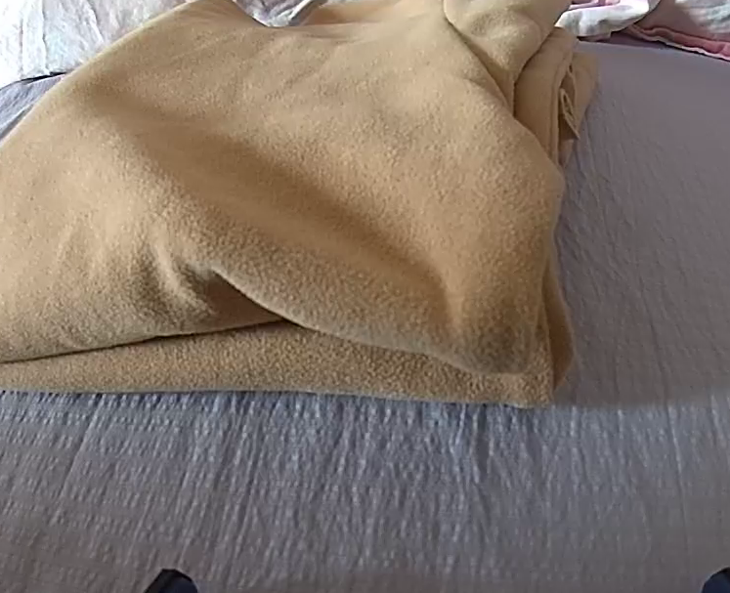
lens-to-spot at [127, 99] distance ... 173 millimeters
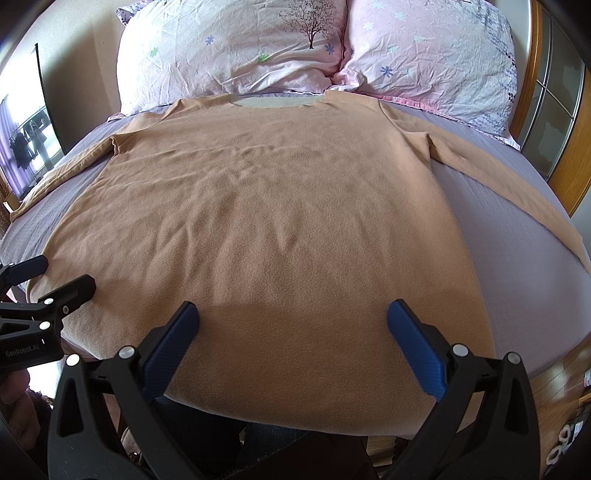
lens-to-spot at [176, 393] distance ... 89 millimeters
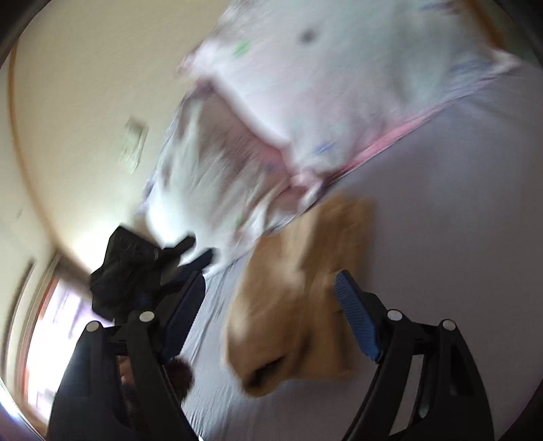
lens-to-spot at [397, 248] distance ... 185 millimeters
